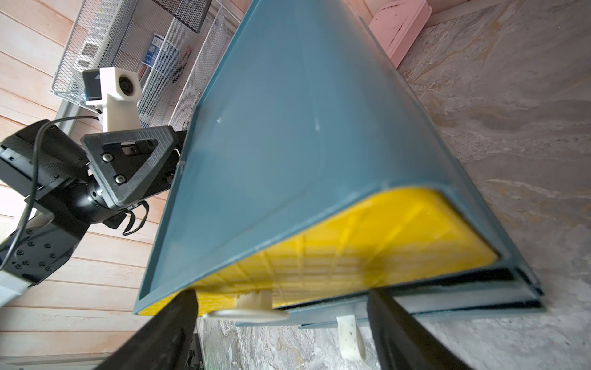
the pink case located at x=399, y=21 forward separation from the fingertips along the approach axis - 0.32 m.
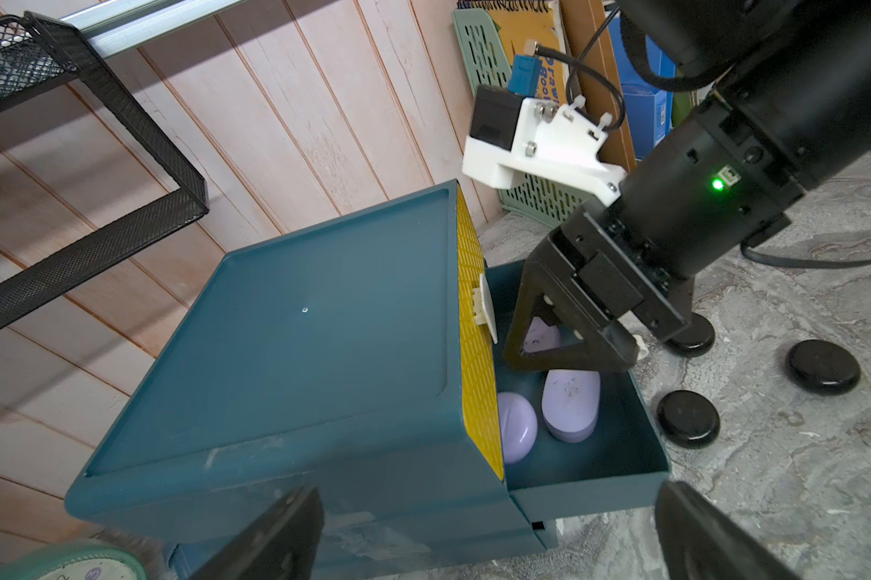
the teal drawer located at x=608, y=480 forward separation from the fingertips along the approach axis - 0.07 m.
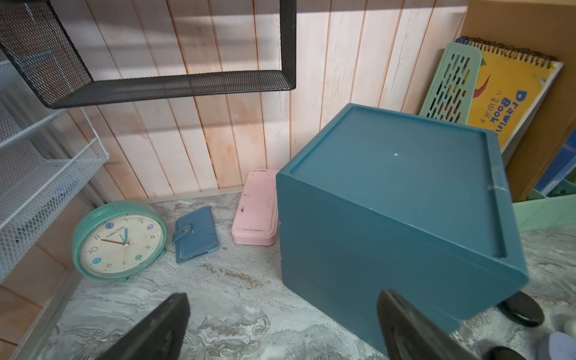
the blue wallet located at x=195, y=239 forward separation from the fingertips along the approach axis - 0.24 m.
